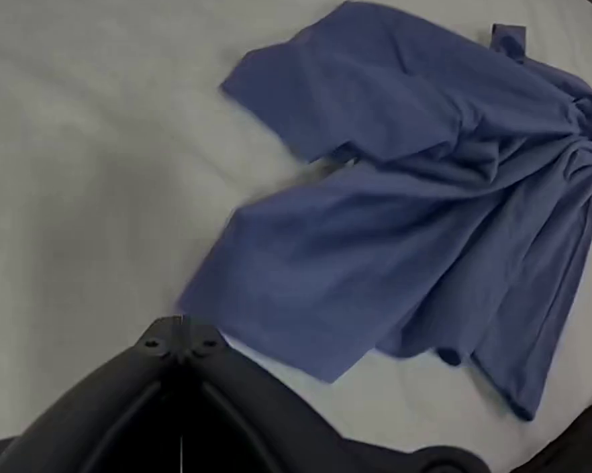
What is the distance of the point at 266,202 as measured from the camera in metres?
0.22

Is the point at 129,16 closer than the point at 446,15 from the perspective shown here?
Yes

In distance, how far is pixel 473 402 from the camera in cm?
24.6

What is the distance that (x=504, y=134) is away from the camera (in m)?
0.31

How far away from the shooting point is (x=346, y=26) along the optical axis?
0.31 m

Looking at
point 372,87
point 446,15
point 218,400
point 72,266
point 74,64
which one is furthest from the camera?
point 446,15

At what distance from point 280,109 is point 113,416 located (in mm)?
225

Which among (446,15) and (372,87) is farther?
(446,15)

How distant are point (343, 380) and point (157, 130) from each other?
19.0cm

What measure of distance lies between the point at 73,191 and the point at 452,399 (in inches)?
10.84

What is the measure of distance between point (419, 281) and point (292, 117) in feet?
0.45

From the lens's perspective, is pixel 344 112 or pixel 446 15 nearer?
pixel 344 112

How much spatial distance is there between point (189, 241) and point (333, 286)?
0.285ft

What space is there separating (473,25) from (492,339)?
374 mm

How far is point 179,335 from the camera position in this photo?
0.324 feet

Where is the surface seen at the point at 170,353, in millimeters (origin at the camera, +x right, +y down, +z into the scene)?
(-30, 30, 91)

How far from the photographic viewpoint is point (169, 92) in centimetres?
23.2

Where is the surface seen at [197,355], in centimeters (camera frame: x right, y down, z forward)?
(-2.2, 3.0, 8.9)

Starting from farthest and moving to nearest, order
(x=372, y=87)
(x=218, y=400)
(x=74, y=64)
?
(x=372, y=87)
(x=74, y=64)
(x=218, y=400)

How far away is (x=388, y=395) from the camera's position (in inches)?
8.88

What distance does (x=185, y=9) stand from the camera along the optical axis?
26.5 centimetres

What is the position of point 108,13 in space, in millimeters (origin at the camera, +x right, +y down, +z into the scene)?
(-141, -175, 237)

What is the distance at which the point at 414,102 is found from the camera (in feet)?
0.91
